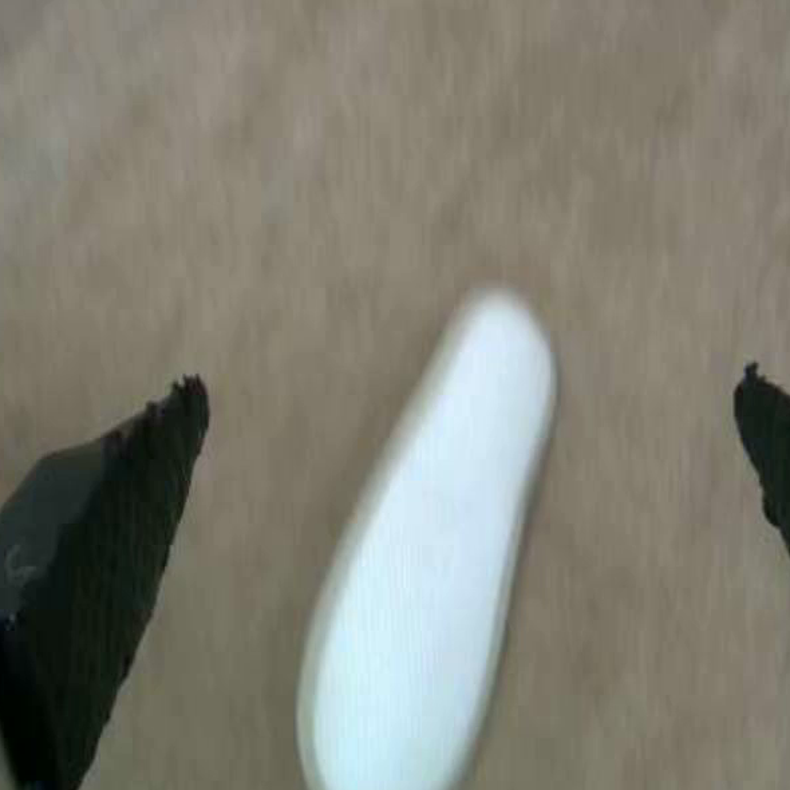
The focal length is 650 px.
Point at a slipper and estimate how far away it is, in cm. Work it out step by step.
Pixel: (437, 580)
Endpoints: (341, 540), (513, 578)
Size in pixels = √((513 − 341)² + (578 − 540)²) = 176 px
Physical size ≈ 9.8 cm
Depth = focal length × physical size ÷ size in pixels = 650 × 9.8 ÷ 176 = 36.2 cm
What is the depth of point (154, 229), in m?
0.52
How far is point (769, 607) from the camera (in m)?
0.35
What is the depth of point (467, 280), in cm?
45.0
